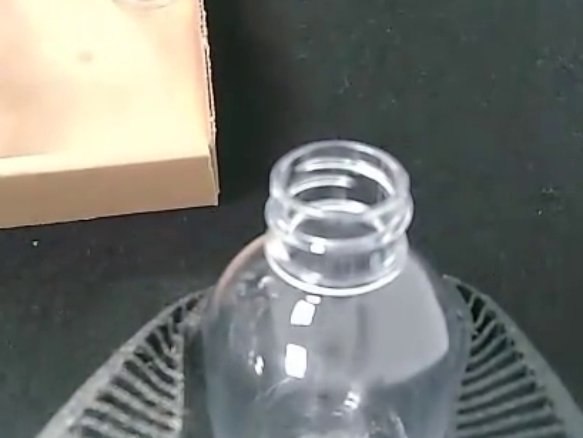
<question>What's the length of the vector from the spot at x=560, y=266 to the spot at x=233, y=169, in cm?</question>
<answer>14.0</answer>
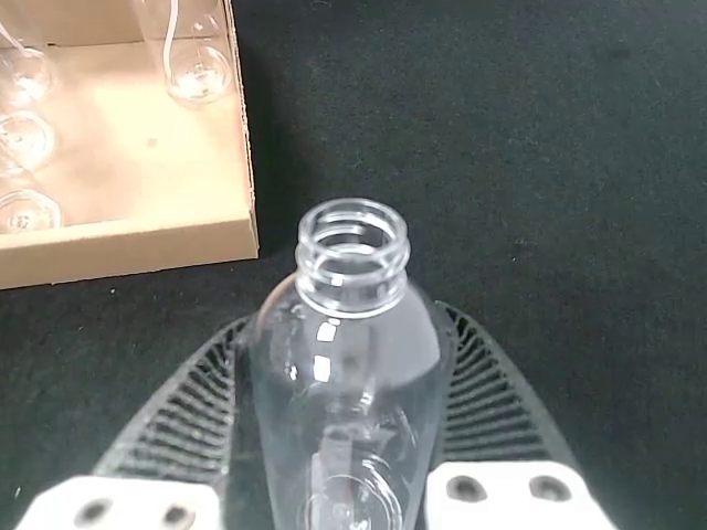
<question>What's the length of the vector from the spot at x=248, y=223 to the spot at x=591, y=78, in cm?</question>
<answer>23.5</answer>
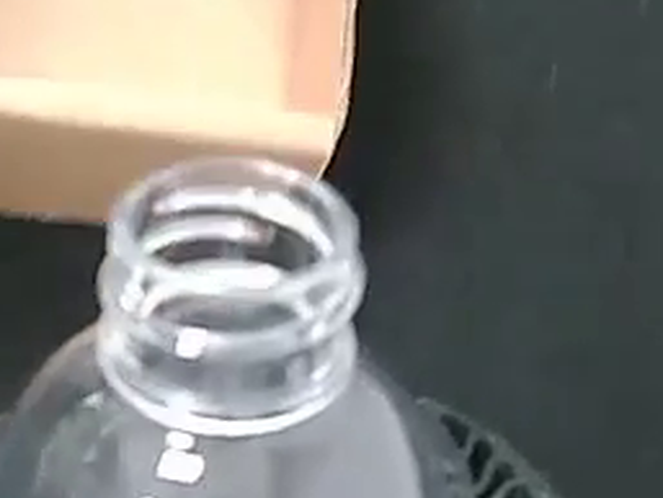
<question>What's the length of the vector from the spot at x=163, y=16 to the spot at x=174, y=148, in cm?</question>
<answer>6.4</answer>
